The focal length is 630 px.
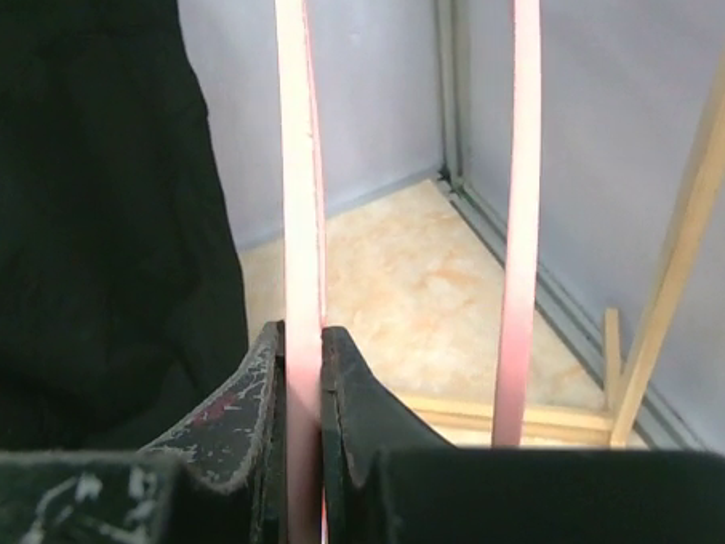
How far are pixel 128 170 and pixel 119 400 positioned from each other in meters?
0.20

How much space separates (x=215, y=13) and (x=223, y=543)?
66.6 cm

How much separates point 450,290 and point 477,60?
26.9 cm

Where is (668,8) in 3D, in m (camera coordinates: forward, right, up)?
(0.432, 0.208, 0.180)

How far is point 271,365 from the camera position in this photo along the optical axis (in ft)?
0.38

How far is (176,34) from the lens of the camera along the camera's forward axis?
537mm

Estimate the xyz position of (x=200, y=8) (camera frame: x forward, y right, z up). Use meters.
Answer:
(0.623, -0.165, 0.269)

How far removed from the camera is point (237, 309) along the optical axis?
25.00 inches

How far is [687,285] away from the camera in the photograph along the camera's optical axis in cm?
53.1

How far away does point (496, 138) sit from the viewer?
30.03 inches

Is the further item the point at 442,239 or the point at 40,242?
the point at 442,239

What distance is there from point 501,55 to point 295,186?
2.005 ft

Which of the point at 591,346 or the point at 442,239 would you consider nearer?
the point at 591,346

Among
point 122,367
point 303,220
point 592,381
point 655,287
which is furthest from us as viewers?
point 592,381

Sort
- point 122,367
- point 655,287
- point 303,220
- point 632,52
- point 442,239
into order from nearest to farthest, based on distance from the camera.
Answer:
point 303,220 → point 655,287 → point 632,52 → point 122,367 → point 442,239

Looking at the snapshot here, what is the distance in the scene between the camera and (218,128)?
71.6 cm

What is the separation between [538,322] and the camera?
688 mm

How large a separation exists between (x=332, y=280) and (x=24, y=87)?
1.404 feet

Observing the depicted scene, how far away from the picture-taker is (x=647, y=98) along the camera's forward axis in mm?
486

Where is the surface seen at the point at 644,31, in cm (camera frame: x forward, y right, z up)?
(46.2, 20.5, 17.6)

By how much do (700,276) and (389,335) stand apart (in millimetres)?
312

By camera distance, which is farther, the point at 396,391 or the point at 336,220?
the point at 336,220

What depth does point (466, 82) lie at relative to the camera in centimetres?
77.2
